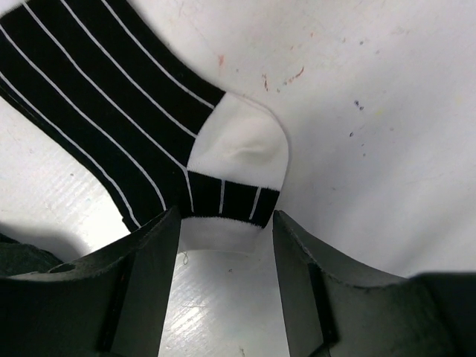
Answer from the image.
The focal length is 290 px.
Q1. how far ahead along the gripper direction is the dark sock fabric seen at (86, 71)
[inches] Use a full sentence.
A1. For the fingertips to be even with the dark sock fabric seen at (86, 71), the arm must advance 2.3 inches.

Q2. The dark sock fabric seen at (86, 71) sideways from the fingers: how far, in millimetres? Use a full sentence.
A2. Compared with the fingertips, the dark sock fabric seen at (86, 71) sits off to the side by 75 millimetres to the left.

